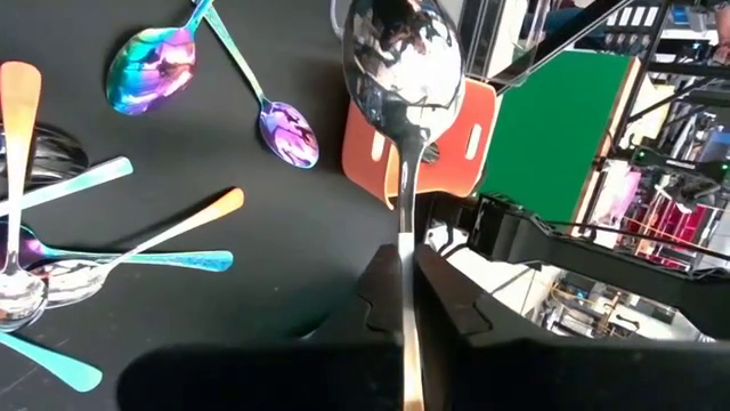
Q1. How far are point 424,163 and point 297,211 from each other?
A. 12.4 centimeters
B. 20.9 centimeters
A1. B

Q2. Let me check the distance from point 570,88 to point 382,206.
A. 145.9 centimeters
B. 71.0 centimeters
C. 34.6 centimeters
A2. A

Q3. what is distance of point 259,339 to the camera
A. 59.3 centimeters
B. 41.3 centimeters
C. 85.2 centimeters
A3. B

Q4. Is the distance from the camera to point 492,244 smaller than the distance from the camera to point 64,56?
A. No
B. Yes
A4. A

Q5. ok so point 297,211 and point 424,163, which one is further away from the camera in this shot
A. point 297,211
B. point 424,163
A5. B

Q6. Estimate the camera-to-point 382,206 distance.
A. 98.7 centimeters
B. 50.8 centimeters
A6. B

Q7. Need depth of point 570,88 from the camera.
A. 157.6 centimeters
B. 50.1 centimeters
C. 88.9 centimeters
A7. A

